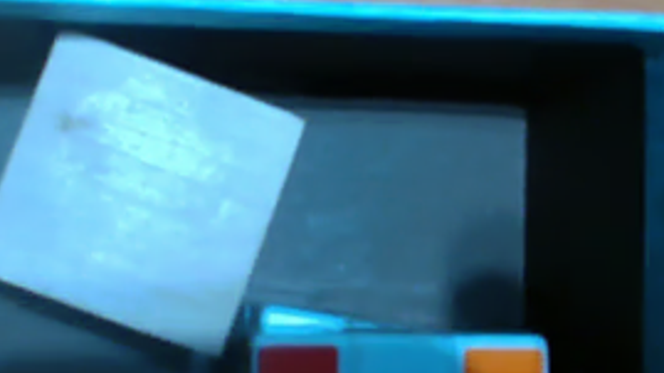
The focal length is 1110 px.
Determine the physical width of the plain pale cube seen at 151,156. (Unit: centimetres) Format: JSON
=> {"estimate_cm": 4.8}
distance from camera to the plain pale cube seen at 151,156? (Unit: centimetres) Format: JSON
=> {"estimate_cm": 20.3}
